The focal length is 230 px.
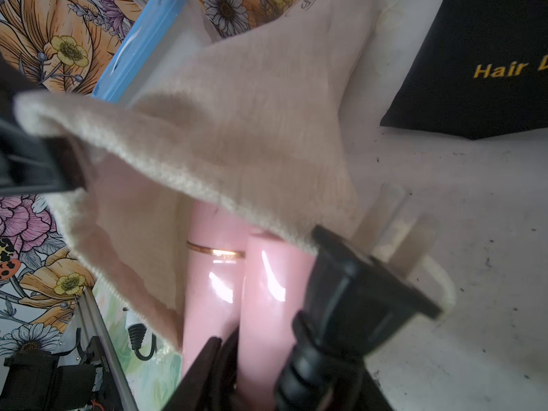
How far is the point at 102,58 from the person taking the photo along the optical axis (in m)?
0.581

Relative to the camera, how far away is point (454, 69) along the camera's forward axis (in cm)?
23.0

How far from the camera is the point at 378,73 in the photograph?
293mm

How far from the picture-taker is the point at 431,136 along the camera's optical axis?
22.5 cm

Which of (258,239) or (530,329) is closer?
(258,239)

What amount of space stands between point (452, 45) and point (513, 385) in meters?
0.276

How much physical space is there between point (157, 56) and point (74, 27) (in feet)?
1.191

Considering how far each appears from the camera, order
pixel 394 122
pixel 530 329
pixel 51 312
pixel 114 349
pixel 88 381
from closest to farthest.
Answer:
pixel 530 329
pixel 394 122
pixel 88 381
pixel 114 349
pixel 51 312

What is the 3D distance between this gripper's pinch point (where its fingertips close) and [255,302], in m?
0.035

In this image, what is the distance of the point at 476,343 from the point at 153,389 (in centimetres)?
38.3

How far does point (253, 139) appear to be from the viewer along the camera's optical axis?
8.3cm

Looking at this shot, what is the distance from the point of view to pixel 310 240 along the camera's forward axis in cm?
6.4

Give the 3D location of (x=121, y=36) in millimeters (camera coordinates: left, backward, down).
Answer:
(387, -600, -398)

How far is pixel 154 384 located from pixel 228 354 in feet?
1.133

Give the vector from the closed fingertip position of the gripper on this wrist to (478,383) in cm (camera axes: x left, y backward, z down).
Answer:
(-13.3, -5.2, 5.4)

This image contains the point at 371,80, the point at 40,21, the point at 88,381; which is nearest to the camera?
the point at 371,80

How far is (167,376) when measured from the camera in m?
0.309

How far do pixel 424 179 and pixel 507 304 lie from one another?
4.17 inches

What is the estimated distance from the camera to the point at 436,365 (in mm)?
160

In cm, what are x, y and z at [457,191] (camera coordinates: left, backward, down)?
(-15.4, -19.4, -1.0)

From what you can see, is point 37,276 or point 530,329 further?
point 37,276

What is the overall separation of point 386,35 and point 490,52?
130mm

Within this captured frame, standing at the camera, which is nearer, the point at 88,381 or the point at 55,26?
the point at 88,381

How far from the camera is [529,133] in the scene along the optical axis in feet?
0.597

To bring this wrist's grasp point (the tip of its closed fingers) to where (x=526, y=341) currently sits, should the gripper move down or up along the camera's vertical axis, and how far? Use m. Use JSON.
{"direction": "down", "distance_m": 0.025}

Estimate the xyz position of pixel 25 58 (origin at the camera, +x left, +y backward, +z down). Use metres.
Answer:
(0.520, -0.493, -0.286)

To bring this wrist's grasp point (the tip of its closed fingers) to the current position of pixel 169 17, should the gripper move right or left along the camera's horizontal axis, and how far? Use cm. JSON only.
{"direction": "left", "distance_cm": 14.9}
